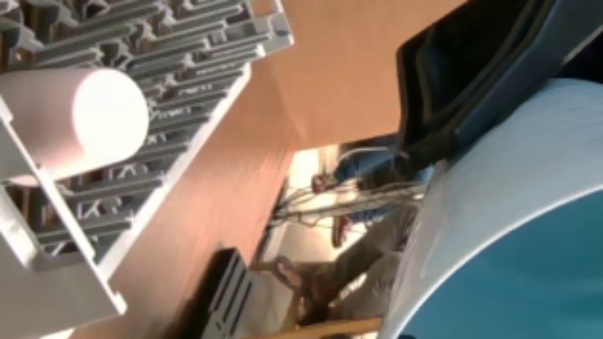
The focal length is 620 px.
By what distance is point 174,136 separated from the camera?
23.88 inches

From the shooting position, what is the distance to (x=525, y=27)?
0.13 meters

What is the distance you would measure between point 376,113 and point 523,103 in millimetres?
876

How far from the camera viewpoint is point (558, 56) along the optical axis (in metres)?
0.12

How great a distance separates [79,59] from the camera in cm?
45.9

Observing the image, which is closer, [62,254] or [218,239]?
[62,254]

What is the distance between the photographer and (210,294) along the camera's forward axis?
677 mm

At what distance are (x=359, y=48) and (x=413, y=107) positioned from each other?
2.637 feet

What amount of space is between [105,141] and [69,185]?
6.01 inches

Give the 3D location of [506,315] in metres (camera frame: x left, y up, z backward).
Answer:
(-0.046, -0.033, -0.137)

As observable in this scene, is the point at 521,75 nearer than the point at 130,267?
Yes

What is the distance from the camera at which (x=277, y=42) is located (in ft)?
2.61

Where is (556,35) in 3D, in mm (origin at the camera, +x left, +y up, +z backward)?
(-52, 27, -120)

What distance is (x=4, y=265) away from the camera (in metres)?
0.40

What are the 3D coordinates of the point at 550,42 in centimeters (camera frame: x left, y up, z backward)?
(-5.0, 2.5, -11.9)

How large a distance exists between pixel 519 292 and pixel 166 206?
54.9 cm

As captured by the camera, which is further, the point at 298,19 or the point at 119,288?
the point at 298,19

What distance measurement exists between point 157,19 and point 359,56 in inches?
14.15

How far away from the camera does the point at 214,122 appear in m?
0.66

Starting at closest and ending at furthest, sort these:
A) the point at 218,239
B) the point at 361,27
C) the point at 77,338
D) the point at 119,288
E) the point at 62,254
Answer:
1. the point at 62,254
2. the point at 77,338
3. the point at 119,288
4. the point at 218,239
5. the point at 361,27

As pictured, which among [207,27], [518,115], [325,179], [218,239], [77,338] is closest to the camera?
[518,115]

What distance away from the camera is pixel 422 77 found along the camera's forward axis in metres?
0.15

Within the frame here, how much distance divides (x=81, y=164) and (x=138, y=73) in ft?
0.83
